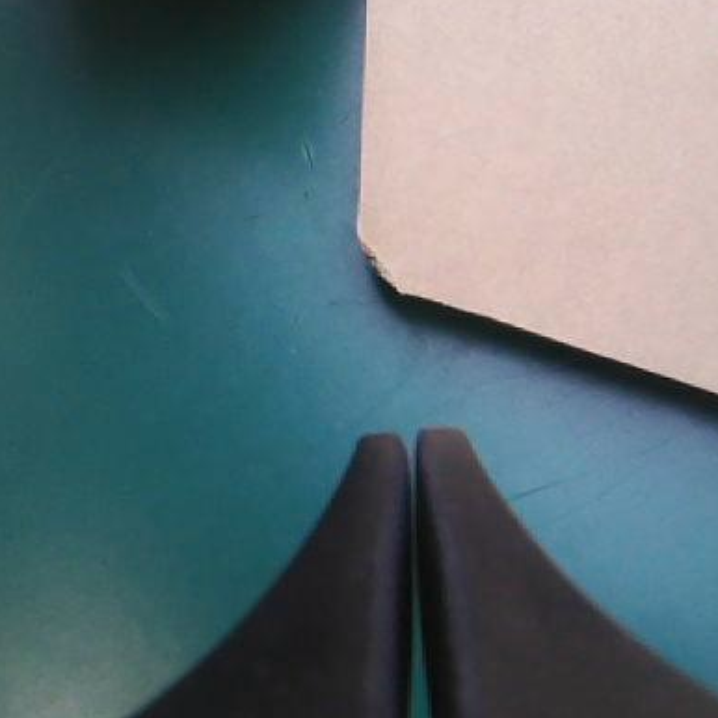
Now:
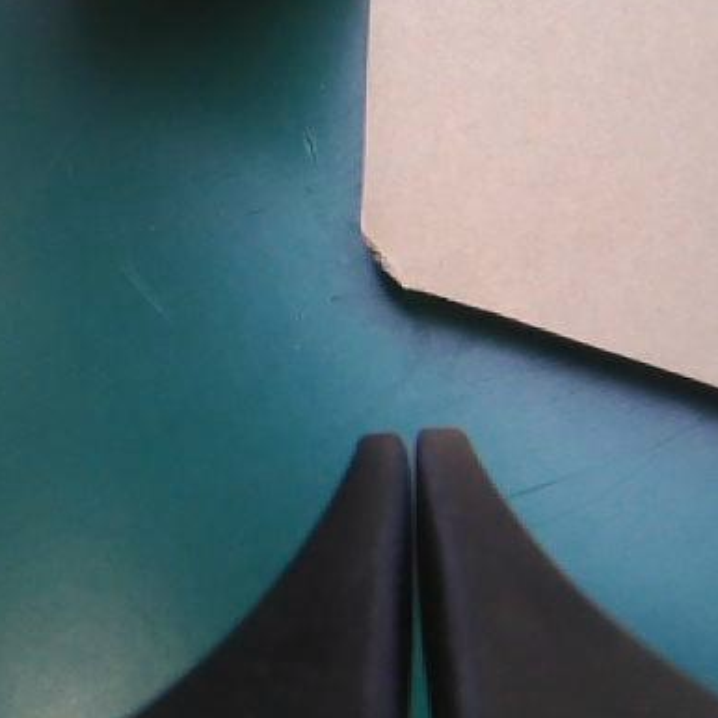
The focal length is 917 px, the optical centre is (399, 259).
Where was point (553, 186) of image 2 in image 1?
[548, 192]
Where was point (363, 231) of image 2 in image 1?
[360, 236]
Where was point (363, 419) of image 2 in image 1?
[361, 422]
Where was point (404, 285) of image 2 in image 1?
[401, 290]
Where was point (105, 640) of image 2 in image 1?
[102, 643]
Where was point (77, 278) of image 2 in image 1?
[75, 282]
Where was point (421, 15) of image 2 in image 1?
[417, 23]
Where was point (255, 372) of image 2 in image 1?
[253, 376]
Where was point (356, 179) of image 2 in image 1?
[353, 184]
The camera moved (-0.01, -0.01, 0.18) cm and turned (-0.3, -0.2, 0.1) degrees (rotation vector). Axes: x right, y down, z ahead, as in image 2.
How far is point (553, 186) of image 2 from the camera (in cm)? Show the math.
In image 1: (548, 192)
Lens distortion: small
With the camera's turn undone = (548, 192) rotated by (0.3, 0.2, -0.1) degrees = (551, 187)
Parallax in x = 551 - 553 = -2 px, too small to triangulate
Depth ≈ 22.3 cm
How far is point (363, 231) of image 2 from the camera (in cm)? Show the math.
In image 1: (360, 236)
Lens distortion: small
With the camera's turn undone = (360, 236) rotated by (0.3, 0.2, -0.1) degrees = (363, 231)
Parallax in x = 363 - 363 = 0 px, too small to triangulate
Depth ≈ 22.2 cm
